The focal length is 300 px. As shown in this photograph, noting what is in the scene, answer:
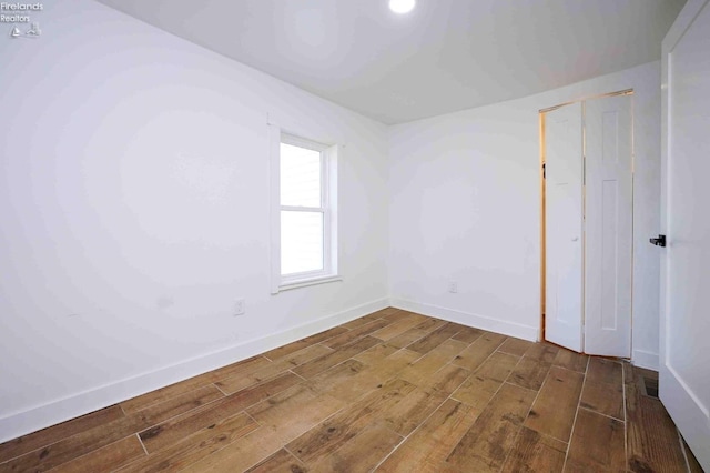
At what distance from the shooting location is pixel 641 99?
7.48 feet

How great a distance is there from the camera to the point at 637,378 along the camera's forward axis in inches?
82.8

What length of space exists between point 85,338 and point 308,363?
4.60ft

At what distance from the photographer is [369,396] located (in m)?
1.86

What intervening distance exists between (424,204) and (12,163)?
10.8 ft

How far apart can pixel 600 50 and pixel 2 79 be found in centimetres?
360

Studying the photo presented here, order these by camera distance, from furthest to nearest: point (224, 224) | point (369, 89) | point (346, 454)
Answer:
1. point (369, 89)
2. point (224, 224)
3. point (346, 454)

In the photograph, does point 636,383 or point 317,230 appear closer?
point 636,383

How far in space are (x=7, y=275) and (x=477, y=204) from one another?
353 centimetres

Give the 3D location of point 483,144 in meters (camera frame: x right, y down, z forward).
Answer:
(1.34, -0.96, 3.09)

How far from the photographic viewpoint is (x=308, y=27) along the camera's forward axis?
1899 mm

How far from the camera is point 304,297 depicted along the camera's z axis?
2.87 m

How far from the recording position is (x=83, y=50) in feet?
5.54

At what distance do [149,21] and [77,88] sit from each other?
2.05ft

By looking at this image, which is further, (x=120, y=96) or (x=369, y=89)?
(x=369, y=89)

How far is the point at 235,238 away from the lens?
2.36 meters

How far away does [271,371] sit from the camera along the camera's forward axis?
220 centimetres

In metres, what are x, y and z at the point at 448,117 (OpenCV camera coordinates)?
(1.05, -1.34, 3.32)

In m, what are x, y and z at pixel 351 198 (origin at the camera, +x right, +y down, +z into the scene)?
(-0.04, -0.44, 3.38)

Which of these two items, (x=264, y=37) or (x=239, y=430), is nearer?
(x=239, y=430)

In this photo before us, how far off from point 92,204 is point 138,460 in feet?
4.52

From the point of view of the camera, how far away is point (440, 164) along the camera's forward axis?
341 centimetres

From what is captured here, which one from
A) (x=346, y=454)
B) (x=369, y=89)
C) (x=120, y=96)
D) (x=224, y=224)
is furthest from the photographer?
(x=369, y=89)
